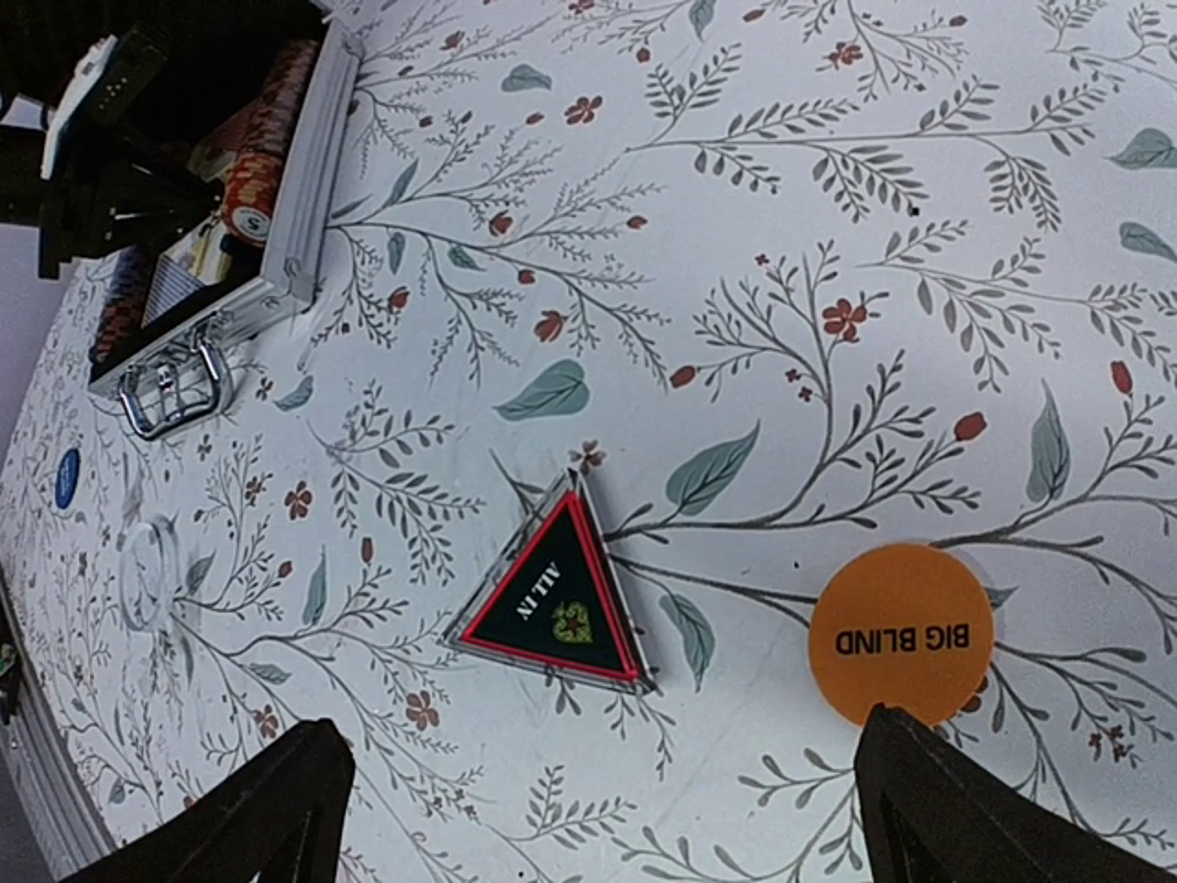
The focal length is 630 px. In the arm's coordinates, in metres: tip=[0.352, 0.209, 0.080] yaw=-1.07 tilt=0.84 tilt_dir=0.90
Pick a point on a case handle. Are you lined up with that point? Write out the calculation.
Case handle: pixel (170, 387)
Going straight down, the gripper lands at: (708, 708)
Error right in the image ~ -0.272 m
Error up in the image ~ 0.143 m
Image right, in the arm's axes = (cos(yaw), sin(yaw)) = (cos(-1.07), sin(-1.07)) = (0.480, -0.877)
Image up, in the arm's axes = (-sin(yaw), cos(yaw)) = (0.877, 0.480)
Move = error right * image right + error up * image up = -0.272 * (0.480, -0.877) + 0.143 * (0.877, 0.480) = (-0.005, 0.307) m
New position = tip + move = (0.352, 0.209) + (-0.005, 0.307) = (0.347, 0.516) m
Distance to move = sqrt((-0.005)**2 + 0.307**2) = 0.307 m
Lined up (within 0.02 m)? 0.307 >= 0.02, so no
